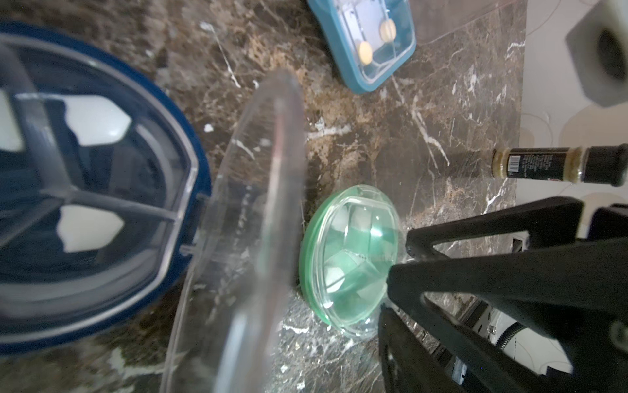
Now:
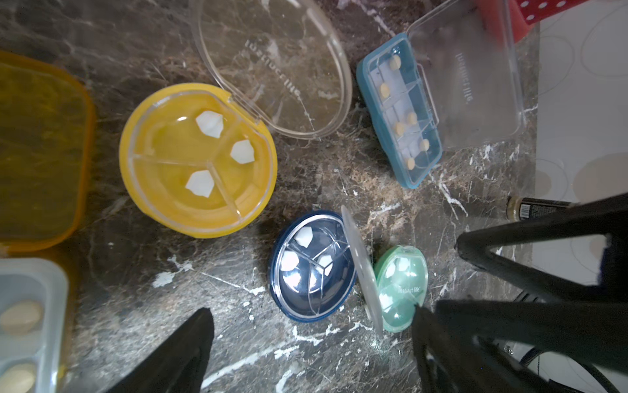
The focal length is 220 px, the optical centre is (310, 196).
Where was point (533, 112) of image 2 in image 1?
[521, 49]
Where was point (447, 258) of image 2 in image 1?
[424, 220]
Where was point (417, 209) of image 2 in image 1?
[379, 142]
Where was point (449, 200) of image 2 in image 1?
[426, 139]
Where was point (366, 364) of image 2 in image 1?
[300, 386]
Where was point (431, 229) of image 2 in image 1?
[401, 176]
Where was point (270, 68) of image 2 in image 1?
out of view
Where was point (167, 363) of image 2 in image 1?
on the gripper
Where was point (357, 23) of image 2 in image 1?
out of view
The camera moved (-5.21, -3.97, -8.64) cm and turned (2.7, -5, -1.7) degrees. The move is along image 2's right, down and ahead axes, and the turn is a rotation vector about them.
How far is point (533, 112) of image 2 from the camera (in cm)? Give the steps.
In image 1: (521, 49)
Lens distortion: small, but non-square pixels can throw off triangulation
Depth ≈ 40.1 cm
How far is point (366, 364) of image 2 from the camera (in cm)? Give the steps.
In image 1: (300, 386)
Lens distortion: small, but non-square pixels can throw off triangulation
Depth ≈ 21.2 cm
